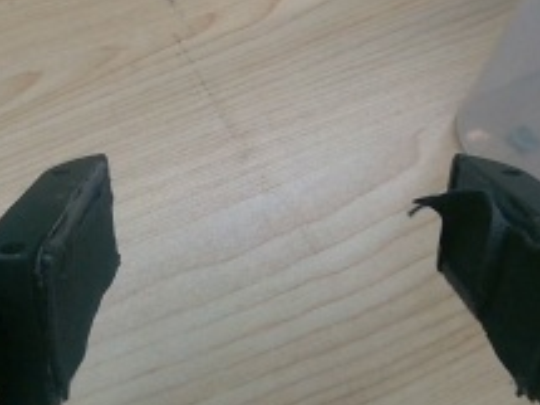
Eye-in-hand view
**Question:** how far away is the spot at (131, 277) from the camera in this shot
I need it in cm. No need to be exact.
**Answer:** 19 centimetres

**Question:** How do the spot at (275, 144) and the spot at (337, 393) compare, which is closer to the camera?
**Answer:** the spot at (337, 393)

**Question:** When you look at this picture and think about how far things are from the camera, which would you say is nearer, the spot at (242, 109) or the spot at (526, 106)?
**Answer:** the spot at (526, 106)

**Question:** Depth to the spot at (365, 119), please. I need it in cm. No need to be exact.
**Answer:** 23 centimetres

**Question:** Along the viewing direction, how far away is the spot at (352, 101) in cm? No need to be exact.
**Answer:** 23 centimetres

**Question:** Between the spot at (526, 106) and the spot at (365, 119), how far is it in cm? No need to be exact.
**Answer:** 6 centimetres

